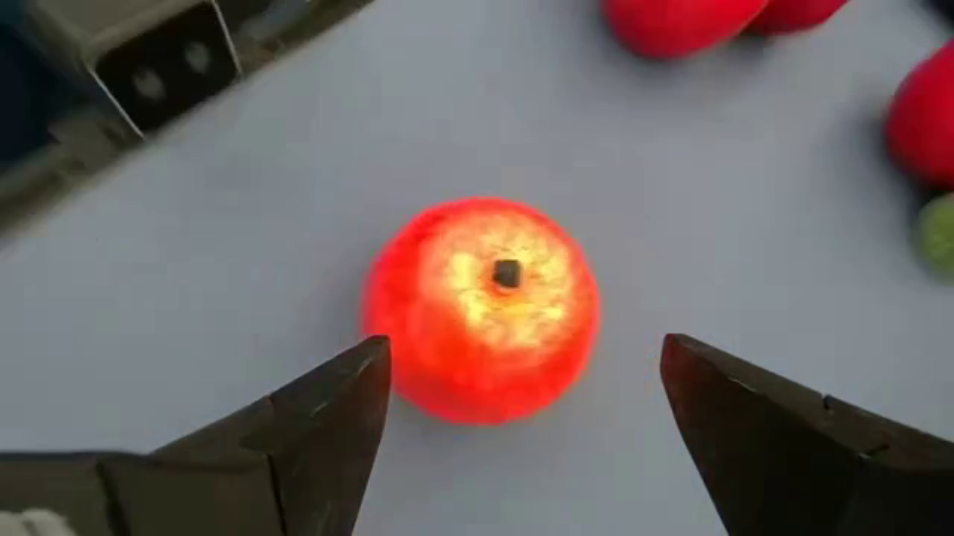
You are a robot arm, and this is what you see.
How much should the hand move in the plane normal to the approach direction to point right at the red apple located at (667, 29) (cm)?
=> right: 7 centimeters, then up: 8 centimeters
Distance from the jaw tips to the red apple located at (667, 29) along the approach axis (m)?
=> 0.14 meters
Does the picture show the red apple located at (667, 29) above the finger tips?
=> yes
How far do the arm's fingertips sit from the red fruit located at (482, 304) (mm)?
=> 20 millimeters
